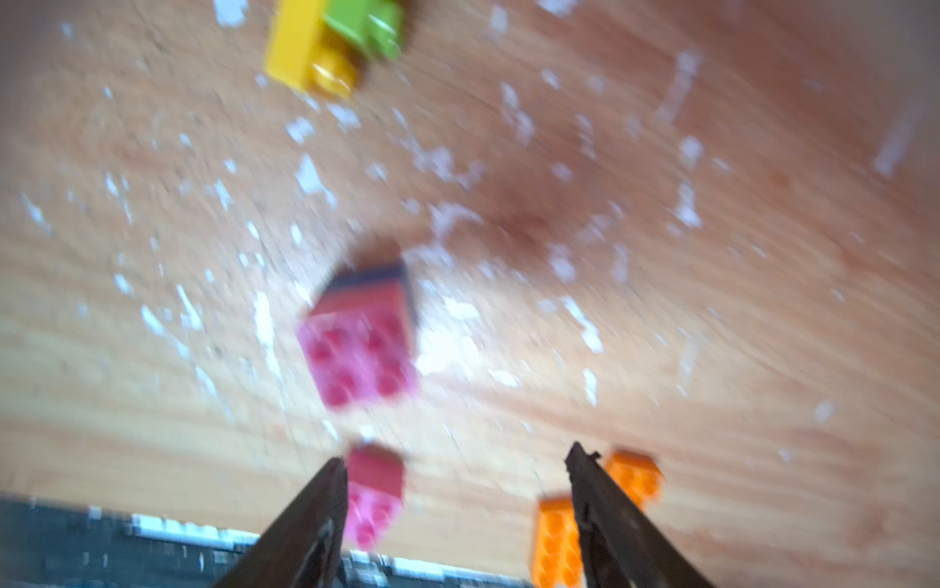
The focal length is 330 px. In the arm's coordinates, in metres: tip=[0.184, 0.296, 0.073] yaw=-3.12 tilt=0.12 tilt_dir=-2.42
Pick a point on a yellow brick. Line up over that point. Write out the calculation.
Yellow brick: pixel (304, 50)
Going straight down, the gripper lands at: (451, 352)
Offset right in the picture ≈ -0.037 m
Offset up in the picture ≈ 0.102 m
Picture right, in the arm's axes = (cos(yaw), sin(yaw)) = (cos(-3.12), sin(-3.12)) = (-1.000, -0.022)
Picture up, in the arm's axes = (-sin(yaw), cos(yaw)) = (0.022, -1.000)
Move = offset right · picture right + offset up · picture up = -0.037 · (-1.000, -0.022) + 0.102 · (0.022, -1.000) = (0.039, -0.101) m
Goal = tip + move = (0.184, 0.296) + (0.039, -0.101) = (0.223, 0.195) m
Length of the move = √(0.039² + (-0.101)²) = 0.108 m
Lined up before the move (within 0.02 m)? 0.108 ≥ 0.02, so no
